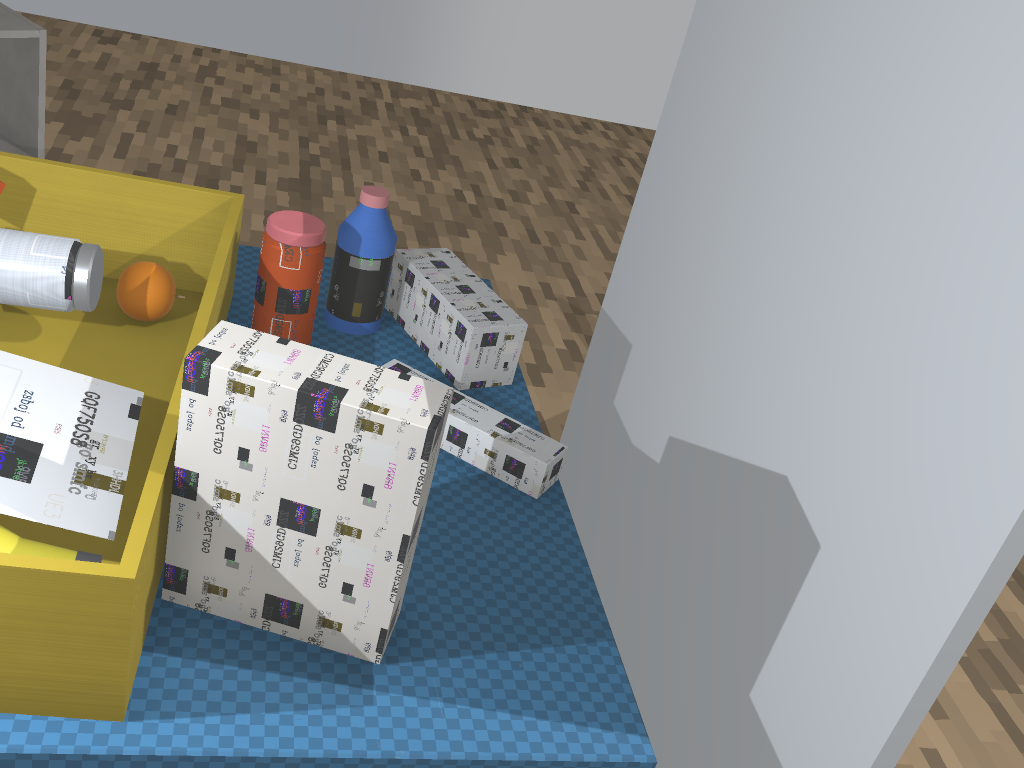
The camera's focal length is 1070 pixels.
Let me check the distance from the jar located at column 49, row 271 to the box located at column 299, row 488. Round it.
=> approximately 39 cm
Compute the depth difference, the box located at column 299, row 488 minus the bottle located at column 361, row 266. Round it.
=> approximately -43 cm
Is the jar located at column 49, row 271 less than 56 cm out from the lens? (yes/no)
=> no
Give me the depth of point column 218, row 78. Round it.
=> approximately 473 cm
